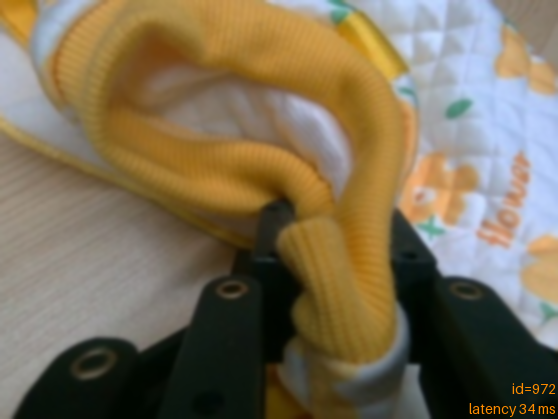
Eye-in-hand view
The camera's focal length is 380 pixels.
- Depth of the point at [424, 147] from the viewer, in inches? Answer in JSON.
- {"answer_in": 4.1}
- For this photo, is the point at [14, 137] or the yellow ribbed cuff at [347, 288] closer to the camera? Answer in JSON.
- {"answer": "yellow ribbed cuff at [347, 288]"}
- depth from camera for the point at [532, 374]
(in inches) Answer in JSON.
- {"answer_in": 2.0}
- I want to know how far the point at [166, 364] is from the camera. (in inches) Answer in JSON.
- {"answer_in": 2.7}
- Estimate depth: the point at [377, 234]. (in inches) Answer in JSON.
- {"answer_in": 2.9}
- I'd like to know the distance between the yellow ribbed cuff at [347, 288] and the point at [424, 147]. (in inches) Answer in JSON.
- {"answer_in": 2.2}
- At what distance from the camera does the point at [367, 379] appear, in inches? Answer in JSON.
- {"answer_in": 2.7}
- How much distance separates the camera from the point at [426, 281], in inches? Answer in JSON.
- {"answer_in": 3.0}
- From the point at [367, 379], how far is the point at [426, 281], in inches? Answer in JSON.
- {"answer_in": 0.9}
